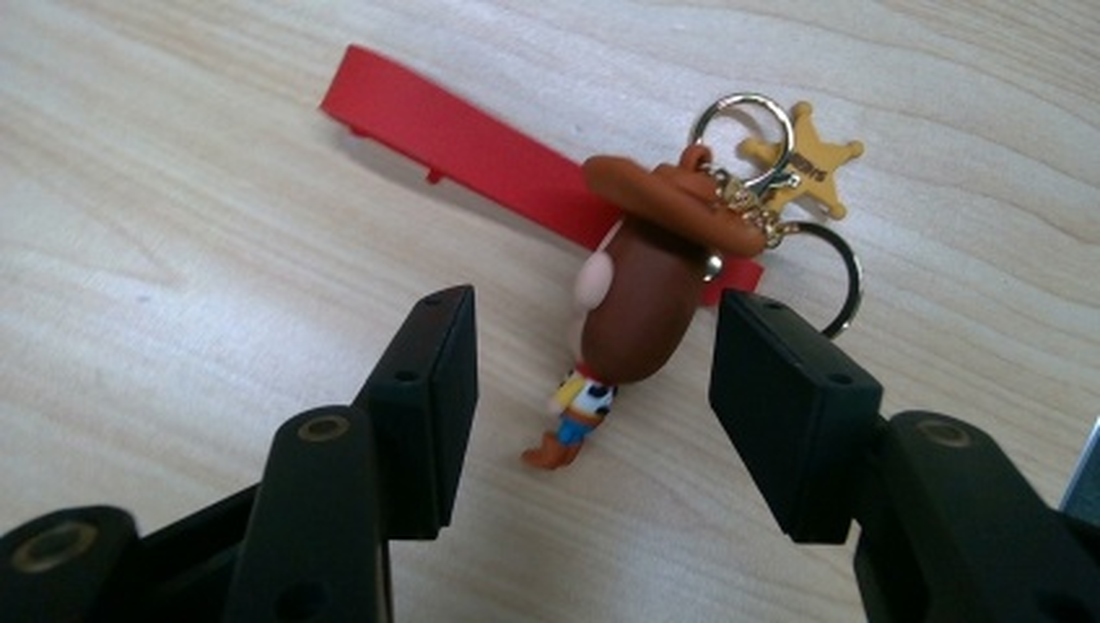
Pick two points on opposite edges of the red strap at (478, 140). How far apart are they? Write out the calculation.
Real span ~ 1.6 cm
Endpoints: (456, 180), (492, 117)
Apparent span = sqrt((492 - 456)**2 + (180 - 117)**2) = 73 px
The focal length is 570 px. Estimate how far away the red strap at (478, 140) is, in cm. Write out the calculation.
Distance from the camera = focal length * real span / apparent span = 570 * 1.6 / 73 = 12.5 cm
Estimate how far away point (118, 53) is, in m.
0.132
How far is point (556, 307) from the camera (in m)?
0.139
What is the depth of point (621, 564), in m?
0.141
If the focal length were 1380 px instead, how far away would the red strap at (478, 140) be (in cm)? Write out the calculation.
Distance from the camera = focal length * real span / apparent span = 1380 * 1.6 / 73 = 30.2 cm
